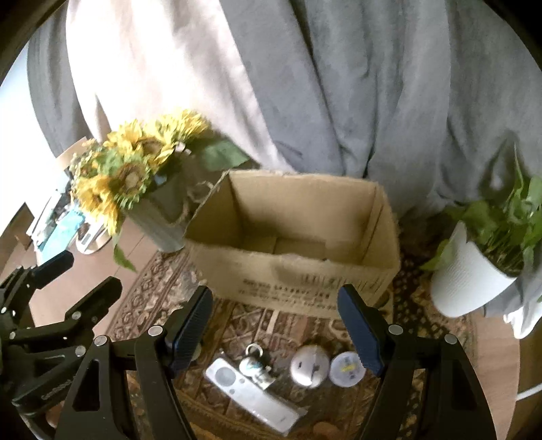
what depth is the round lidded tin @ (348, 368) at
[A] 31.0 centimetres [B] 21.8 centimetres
B
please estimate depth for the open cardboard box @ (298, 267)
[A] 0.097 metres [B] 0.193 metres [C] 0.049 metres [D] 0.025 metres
B
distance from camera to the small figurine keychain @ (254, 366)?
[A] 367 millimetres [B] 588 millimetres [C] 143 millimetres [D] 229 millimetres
D
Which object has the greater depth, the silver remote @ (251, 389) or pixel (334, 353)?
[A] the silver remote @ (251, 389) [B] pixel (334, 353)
B
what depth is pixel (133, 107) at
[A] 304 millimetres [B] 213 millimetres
A
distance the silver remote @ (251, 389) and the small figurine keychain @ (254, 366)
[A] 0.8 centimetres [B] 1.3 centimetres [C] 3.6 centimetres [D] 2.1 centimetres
C
